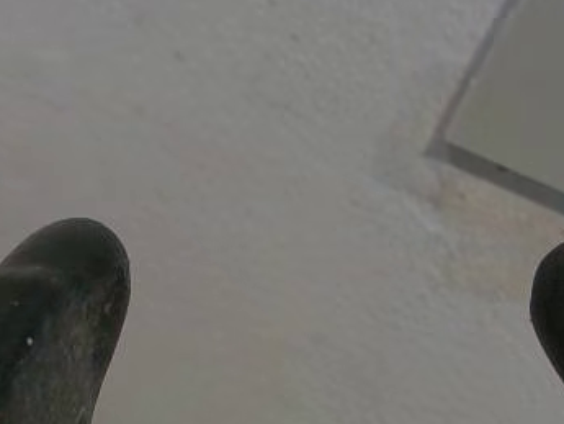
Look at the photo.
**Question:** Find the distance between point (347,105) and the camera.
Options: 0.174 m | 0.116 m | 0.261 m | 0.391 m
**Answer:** 0.261 m

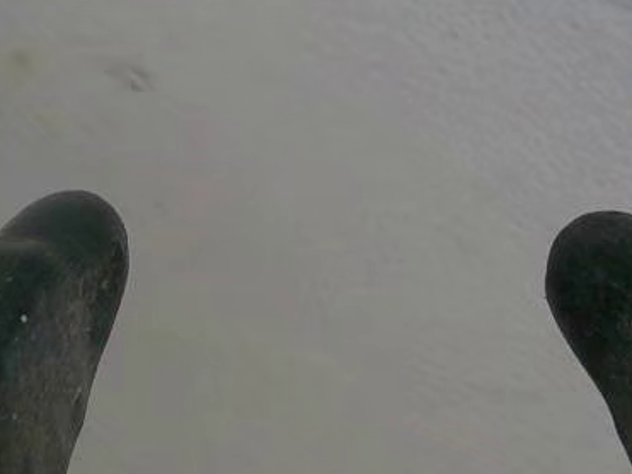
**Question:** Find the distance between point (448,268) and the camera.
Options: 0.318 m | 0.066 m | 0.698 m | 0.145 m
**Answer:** 0.318 m

